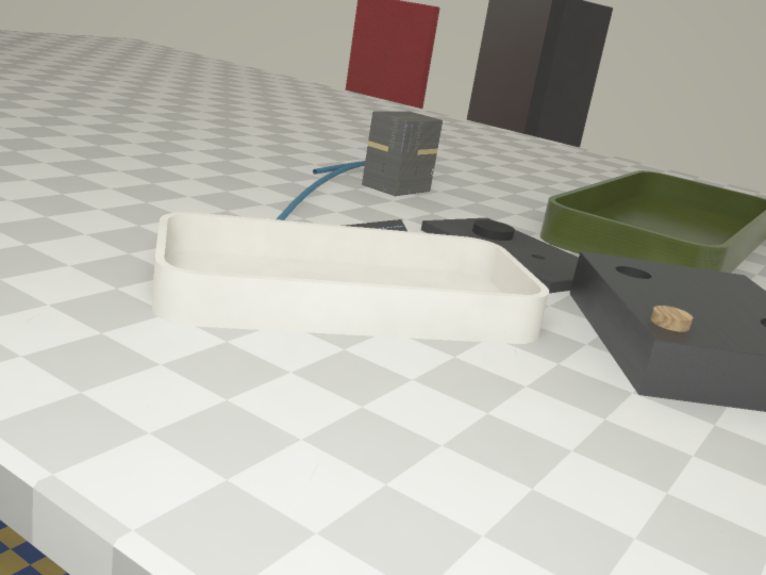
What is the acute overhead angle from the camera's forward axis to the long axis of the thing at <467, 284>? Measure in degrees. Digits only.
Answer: 74
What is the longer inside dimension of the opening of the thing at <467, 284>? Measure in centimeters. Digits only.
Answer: 23.4
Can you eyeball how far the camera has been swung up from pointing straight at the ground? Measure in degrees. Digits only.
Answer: 70
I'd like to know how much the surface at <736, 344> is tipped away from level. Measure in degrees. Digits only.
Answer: 0
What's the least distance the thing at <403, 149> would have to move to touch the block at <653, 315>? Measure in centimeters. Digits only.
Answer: 26.7
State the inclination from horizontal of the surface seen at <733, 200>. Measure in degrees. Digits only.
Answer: 90
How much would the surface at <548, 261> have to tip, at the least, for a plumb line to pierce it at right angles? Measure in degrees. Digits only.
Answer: 2
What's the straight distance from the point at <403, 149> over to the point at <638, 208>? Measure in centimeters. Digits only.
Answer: 30.8
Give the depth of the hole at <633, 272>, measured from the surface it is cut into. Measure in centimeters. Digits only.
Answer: 0.5
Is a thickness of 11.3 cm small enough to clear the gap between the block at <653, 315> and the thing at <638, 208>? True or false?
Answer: False
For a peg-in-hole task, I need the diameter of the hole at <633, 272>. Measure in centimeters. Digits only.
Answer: 2.6
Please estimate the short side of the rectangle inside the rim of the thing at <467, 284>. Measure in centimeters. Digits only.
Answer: 11.2
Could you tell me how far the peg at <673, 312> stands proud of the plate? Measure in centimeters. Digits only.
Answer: 0.7
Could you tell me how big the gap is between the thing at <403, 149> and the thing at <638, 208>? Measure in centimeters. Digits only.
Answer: 14.6
